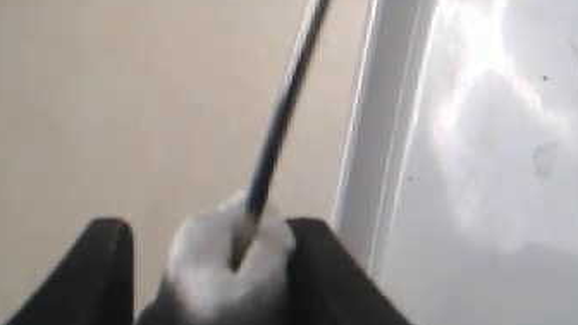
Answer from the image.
Question: gripper has to go right for the tray at pixel column 551, row 188? Answer yes or no.
Answer: yes

Question: what's the forward distance to the tray at pixel column 551, row 188 from the fingertips along the approach axis
Answer: around 9.1cm

